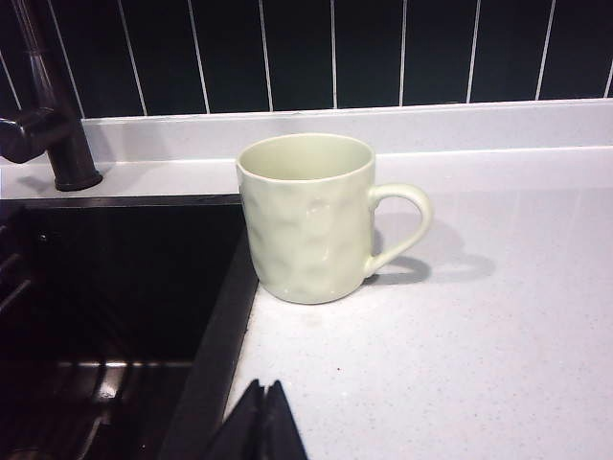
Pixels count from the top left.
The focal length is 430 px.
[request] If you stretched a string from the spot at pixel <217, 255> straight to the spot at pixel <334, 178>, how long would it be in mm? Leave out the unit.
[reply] 233
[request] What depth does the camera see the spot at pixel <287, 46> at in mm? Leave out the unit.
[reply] 495
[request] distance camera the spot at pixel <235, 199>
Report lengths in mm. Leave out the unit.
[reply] 428
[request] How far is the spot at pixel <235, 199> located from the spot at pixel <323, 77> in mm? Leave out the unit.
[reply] 191
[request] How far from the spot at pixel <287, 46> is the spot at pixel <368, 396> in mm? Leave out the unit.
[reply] 401
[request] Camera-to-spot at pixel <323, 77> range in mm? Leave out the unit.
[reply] 509
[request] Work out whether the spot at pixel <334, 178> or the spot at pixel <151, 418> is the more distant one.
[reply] spot at pixel <151, 418>
